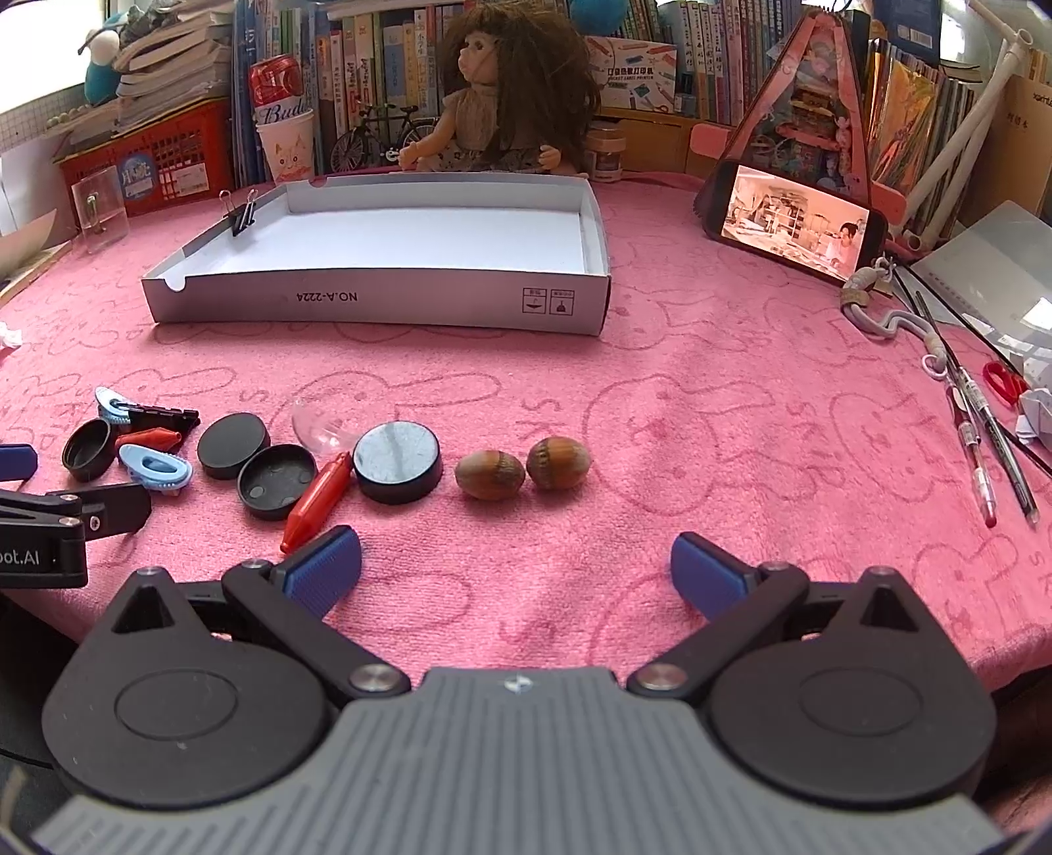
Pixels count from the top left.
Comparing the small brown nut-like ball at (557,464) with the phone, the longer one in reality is the phone.
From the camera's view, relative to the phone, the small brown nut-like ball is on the left.
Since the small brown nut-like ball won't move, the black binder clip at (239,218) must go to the right in the image to meet it.
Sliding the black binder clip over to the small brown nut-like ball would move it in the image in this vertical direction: down.
